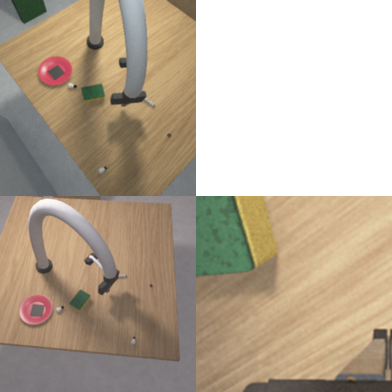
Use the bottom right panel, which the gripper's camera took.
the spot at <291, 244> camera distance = 20.2 centimeters.
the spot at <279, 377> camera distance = 24.8 centimeters.
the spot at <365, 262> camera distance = 18.9 centimeters.
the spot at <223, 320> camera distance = 24.2 centimeters.
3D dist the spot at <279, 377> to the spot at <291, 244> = 11.1 centimeters.
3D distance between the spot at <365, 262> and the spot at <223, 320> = 11.7 centimeters.
